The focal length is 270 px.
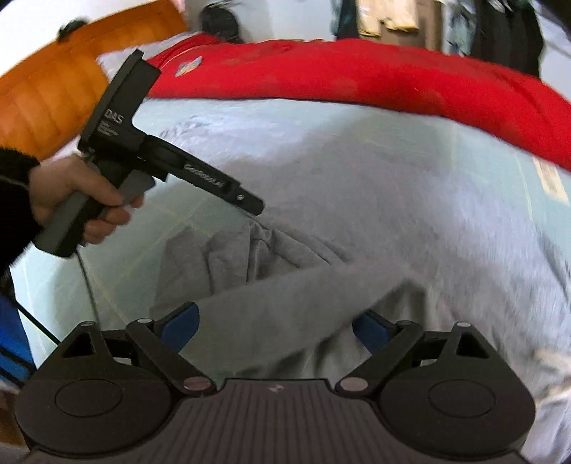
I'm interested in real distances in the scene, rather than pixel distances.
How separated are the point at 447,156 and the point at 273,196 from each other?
1.110 ft

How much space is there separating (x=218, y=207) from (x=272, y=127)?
263 mm

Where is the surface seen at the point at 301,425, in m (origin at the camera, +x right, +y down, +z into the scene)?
(0.004, 0.038, 0.047)

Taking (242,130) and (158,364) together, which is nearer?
(158,364)

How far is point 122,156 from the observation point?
182mm

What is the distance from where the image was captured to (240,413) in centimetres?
5.1

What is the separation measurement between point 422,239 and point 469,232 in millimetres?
82

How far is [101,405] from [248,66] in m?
0.895

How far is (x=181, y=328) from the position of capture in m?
0.117

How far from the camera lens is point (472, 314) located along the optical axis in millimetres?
225

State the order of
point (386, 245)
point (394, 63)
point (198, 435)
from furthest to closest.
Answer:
point (394, 63) → point (386, 245) → point (198, 435)

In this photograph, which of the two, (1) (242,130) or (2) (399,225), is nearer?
(2) (399,225)

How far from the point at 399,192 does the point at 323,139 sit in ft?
0.639

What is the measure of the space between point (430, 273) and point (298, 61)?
68.4cm

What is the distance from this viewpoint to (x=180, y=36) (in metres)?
1.165

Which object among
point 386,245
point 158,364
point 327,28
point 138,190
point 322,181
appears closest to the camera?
point 158,364

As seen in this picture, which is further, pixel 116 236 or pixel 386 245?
pixel 116 236

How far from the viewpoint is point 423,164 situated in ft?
1.309

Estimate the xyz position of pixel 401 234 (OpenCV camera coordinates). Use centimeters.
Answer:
(14.8, -1.4, 30.7)

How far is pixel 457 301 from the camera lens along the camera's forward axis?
0.240 meters

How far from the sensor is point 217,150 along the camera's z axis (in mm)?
517

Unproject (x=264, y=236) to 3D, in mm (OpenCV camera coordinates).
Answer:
(-20, -11, 293)

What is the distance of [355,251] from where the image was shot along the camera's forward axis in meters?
0.297
